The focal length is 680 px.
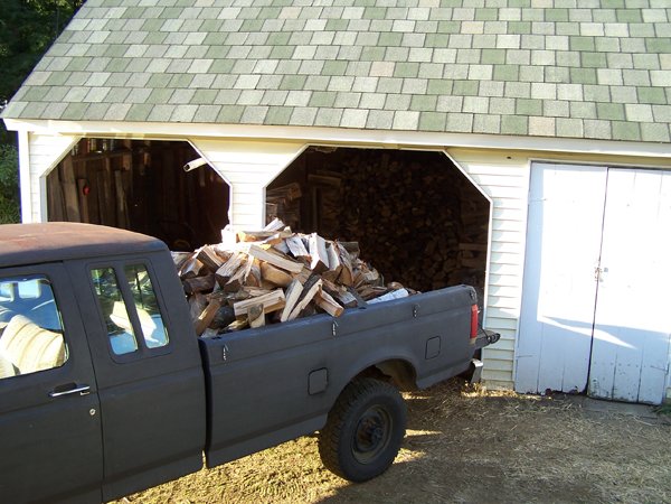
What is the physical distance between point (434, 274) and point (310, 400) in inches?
276

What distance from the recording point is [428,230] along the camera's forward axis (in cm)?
1141

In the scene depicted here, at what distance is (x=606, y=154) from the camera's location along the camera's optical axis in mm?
6883

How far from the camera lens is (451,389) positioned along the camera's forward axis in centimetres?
748

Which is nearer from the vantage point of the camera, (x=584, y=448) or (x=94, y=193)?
(x=584, y=448)

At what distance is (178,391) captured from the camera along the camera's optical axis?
3840 mm

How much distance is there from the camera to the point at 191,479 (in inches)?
203

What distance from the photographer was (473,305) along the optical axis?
227 inches

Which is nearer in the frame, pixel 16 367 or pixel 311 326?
pixel 16 367

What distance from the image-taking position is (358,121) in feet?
23.9

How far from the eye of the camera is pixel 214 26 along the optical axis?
8.92m

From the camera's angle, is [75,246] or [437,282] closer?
[75,246]

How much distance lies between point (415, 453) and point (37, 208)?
17.6 ft

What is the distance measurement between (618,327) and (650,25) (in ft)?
11.8

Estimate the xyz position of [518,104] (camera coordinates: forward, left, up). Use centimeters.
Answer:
(720, -192, 155)

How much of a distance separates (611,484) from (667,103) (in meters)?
3.92

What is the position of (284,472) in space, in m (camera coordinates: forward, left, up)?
(5.32, 0.40, -1.71)

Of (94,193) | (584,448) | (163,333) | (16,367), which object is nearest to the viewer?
(16,367)

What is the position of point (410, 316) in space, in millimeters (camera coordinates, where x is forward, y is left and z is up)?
(5195, -574, -489)

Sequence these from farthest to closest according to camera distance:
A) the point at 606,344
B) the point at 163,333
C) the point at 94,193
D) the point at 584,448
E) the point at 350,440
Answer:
the point at 94,193
the point at 606,344
the point at 584,448
the point at 350,440
the point at 163,333

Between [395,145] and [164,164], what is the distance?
20.0 ft

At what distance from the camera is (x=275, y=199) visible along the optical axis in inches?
397

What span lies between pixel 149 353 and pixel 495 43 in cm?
593
